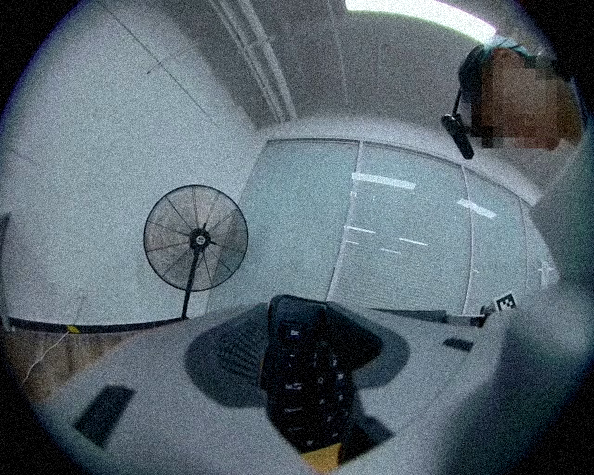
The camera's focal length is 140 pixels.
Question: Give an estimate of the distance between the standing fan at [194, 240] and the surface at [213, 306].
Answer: Approximately 71.3 cm.

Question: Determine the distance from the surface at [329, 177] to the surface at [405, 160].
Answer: Approximately 72.5 cm.

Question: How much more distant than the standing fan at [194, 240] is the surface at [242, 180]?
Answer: Approximately 52.0 cm.

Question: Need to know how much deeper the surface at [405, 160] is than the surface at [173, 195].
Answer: Approximately 28.6 cm.

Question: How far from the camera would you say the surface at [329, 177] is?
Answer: Approximately 115.3 cm.

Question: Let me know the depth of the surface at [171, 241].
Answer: Approximately 74.3 cm.

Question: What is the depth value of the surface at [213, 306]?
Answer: Approximately 114.9 cm.

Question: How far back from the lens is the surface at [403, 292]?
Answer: Approximately 79.2 cm.

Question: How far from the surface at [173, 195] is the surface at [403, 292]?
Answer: Approximately 166.7 cm.

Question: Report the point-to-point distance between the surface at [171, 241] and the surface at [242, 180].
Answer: Approximately 94.0 cm.

